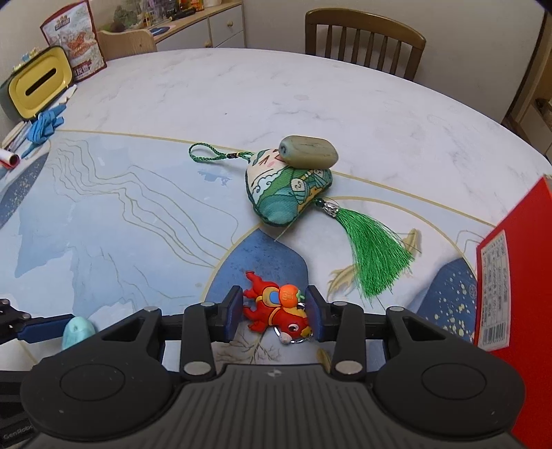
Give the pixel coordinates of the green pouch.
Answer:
[286, 193]

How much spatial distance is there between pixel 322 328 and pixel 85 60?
2.460 feet

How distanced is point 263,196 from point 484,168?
0.306 metres

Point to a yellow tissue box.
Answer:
(35, 88)

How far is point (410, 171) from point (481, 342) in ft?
0.604

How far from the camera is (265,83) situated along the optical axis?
0.338 m

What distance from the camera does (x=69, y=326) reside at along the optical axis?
141 millimetres

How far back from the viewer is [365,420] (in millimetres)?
39

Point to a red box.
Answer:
(510,311)

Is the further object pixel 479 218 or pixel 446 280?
pixel 479 218

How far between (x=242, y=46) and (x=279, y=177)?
3.520ft

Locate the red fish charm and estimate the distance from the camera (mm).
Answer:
(276, 311), 153 mm

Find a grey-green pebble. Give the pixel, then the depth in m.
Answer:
[307, 151], 0.183 m

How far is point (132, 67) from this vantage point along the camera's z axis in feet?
1.424

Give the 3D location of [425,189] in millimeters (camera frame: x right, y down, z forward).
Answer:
(156, -43, 231)

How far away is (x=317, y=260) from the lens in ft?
0.637

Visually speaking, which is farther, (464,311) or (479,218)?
(479,218)

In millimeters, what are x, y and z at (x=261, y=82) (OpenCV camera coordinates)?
(-18, -223, 342)

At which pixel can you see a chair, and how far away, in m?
(380,27), 0.648 m

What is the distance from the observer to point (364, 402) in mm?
44

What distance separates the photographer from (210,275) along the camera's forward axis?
0.189 meters

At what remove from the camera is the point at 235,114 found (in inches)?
11.64

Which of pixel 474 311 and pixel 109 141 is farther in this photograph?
pixel 109 141
